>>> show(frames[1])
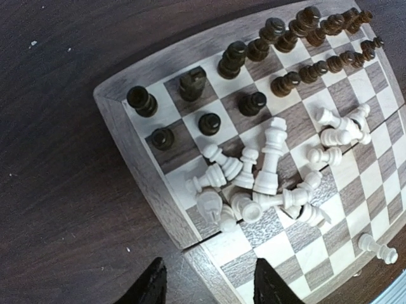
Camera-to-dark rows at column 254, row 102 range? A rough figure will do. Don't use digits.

thirteen centimetres

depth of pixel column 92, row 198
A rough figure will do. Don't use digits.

seventeen centimetres

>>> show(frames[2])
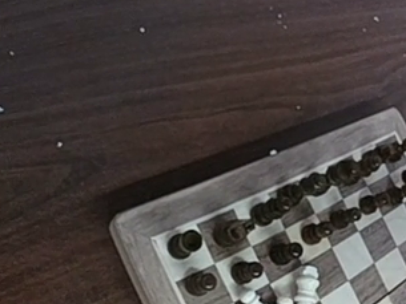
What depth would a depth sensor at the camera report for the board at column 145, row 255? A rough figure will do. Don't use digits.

twenty-nine centimetres

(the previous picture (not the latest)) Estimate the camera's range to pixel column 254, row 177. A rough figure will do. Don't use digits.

fifteen centimetres

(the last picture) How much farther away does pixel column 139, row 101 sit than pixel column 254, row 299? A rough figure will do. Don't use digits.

six centimetres

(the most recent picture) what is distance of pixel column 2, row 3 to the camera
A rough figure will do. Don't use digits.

thirty-four centimetres

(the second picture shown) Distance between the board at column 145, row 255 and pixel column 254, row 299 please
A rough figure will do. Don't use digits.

eight centimetres

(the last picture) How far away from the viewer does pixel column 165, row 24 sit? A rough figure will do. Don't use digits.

thirty-eight centimetres

